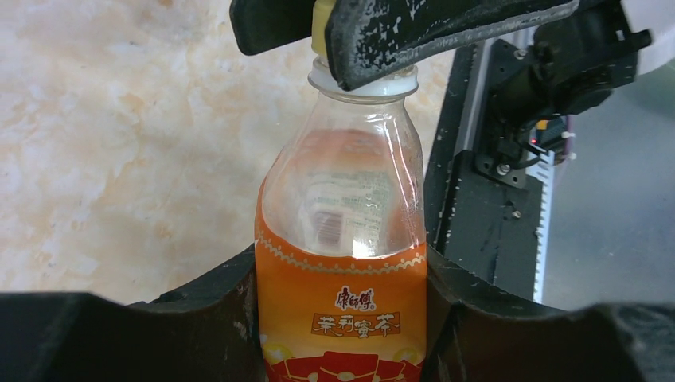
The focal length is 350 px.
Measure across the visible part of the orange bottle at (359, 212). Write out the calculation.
Physical size ~ 4.9 cm
Endpoints: (256, 212), (423, 212)
Apparent size = 423 - 256 = 167 px
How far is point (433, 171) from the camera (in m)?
0.38
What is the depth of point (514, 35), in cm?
47.1
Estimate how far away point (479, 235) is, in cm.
36.4
